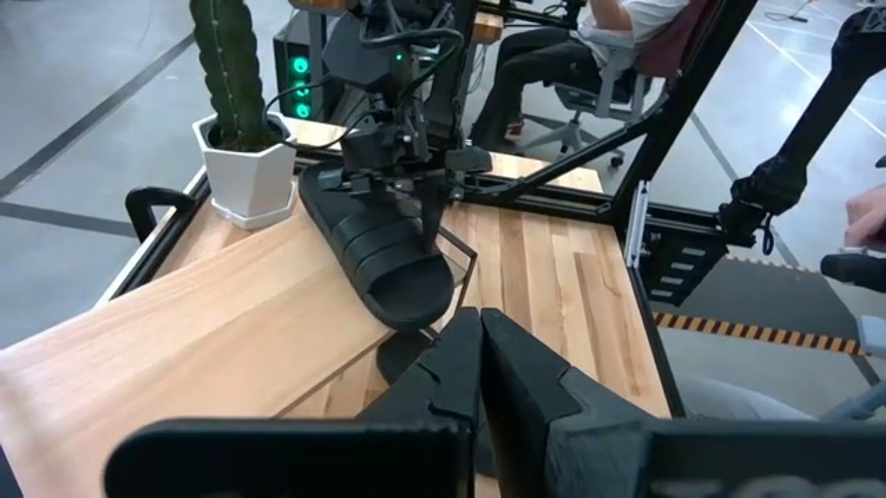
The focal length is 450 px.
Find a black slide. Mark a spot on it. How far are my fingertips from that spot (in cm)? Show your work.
Where the fingertips would meet: at (487, 331), depth ~ 11.0 cm
Black slide: at (398, 274), depth ~ 45.6 cm
Forward = object depth - fingertip depth = 45.6 - 11.0 = 34.6 cm
Right of the fingertips ~ -5.8 cm
Down from the fingertips ~ 0.3 cm
Distance = sqrt(forward**2 + right**2 + down**2) = sqrt(34.6**2 + (-5.8)**2 + 0.3**2) = 35.1 cm
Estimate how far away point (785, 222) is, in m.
2.686
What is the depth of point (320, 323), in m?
0.446
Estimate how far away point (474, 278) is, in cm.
72.2
